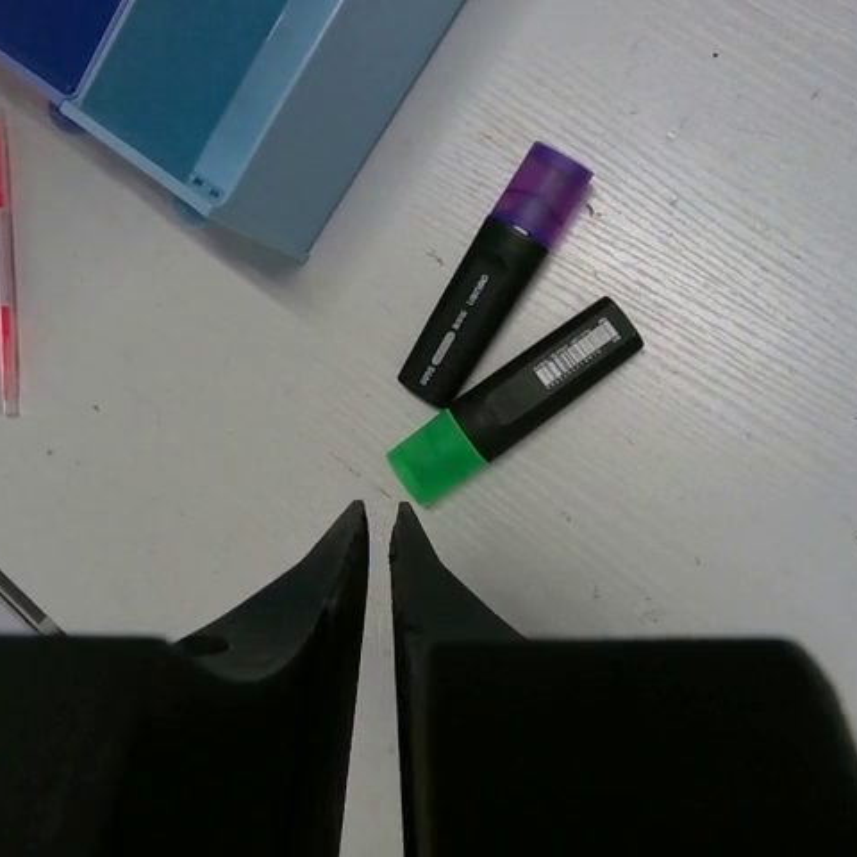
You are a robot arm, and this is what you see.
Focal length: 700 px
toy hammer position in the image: No toy hammer in view.
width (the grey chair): No grey chair visible.
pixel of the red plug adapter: No red plug adapter in this image.
gripper opening for the purple marker: 0.027 metres.
black marker position in the image: x=525, y=397
